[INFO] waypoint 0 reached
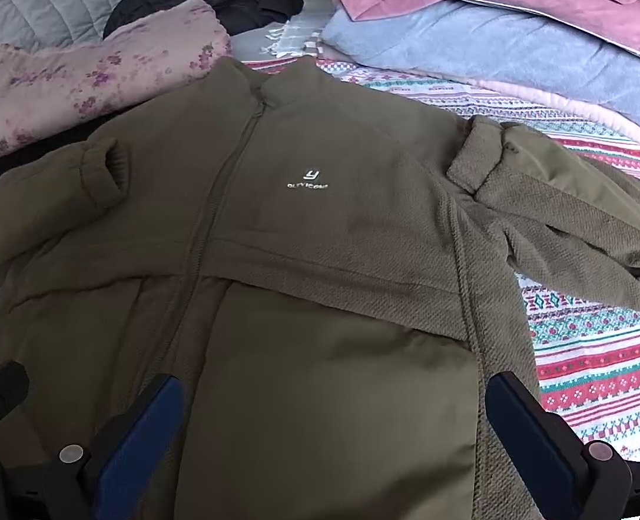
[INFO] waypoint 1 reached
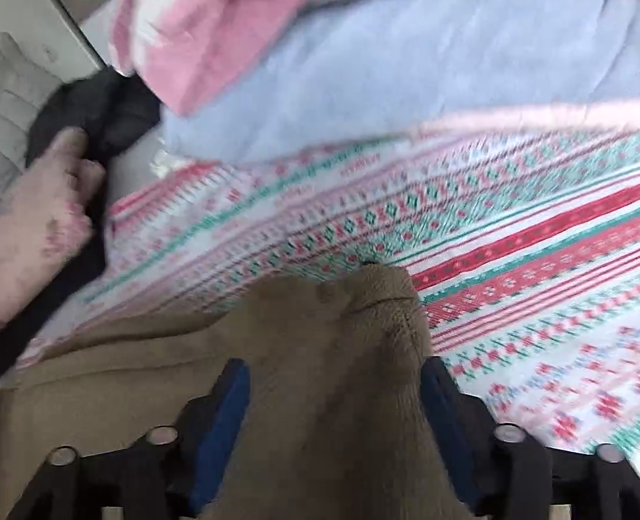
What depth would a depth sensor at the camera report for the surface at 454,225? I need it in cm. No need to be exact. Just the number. 26
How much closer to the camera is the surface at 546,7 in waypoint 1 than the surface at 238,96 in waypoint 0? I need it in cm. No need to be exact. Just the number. 27
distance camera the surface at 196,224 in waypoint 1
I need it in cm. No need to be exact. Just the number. 39
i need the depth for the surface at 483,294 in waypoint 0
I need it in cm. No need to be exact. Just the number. 27
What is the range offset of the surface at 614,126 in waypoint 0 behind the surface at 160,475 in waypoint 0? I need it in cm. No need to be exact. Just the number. 19
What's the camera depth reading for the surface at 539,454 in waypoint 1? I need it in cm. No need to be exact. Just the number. 6
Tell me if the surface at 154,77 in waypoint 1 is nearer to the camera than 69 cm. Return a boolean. True
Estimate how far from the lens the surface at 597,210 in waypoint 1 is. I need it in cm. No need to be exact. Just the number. 21
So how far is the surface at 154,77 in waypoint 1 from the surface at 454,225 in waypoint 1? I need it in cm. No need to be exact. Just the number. 32
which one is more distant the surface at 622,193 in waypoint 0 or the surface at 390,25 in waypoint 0 surface at 390,25 in waypoint 0
